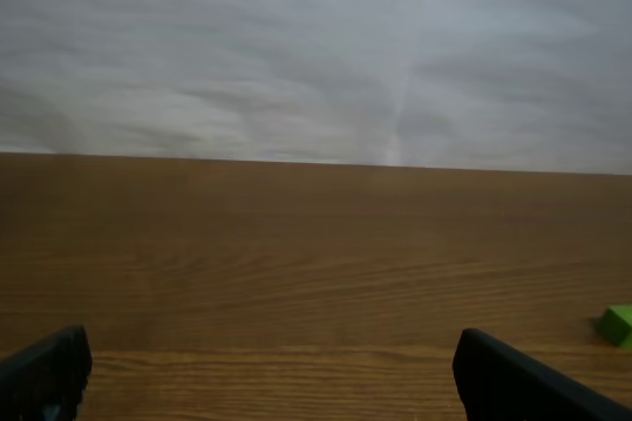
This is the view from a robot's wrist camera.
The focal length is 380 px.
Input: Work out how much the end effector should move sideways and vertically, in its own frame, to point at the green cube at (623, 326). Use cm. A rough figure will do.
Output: 30 cm to the right; 16 cm down
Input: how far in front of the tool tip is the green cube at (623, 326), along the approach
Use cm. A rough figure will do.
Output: 20 cm
